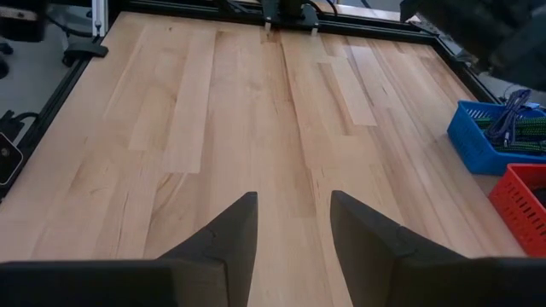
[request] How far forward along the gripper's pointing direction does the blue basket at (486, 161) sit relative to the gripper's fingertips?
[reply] That'd be 10.2 inches.
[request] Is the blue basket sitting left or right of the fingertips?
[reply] Hmm, right.
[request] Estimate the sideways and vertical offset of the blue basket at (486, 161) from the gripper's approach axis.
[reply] Go 11.3 inches to the right and 3.4 inches down.
